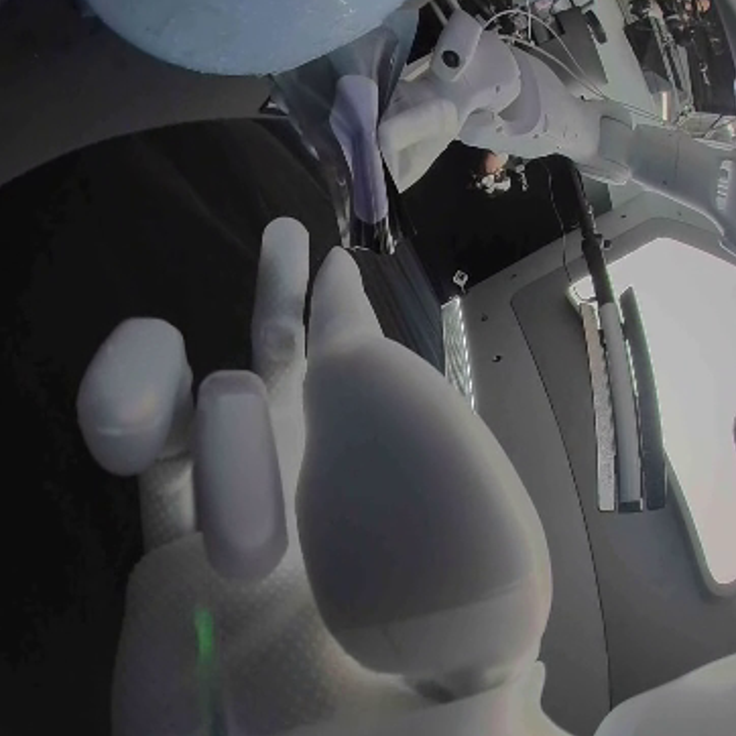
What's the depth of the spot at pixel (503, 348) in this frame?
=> I'd say 2140 mm.
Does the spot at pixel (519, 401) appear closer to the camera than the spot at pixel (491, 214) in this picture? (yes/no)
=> Yes.
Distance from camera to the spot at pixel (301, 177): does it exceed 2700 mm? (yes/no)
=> No.
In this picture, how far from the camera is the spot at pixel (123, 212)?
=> 426 mm or so.
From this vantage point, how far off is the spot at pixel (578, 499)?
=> 1105 mm, roughly.
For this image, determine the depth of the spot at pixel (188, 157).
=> Depth: 627 mm.
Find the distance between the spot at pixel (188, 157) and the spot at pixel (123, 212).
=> Estimated: 307 mm.
